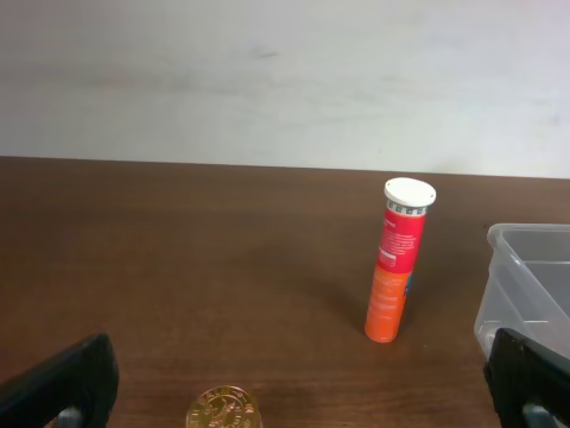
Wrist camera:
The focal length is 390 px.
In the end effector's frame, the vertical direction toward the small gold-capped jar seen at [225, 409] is down.
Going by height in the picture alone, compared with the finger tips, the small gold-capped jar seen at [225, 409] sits lower.
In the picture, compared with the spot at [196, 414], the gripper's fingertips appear higher.
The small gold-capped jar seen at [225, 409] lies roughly 19.9 cm from the fingertips.
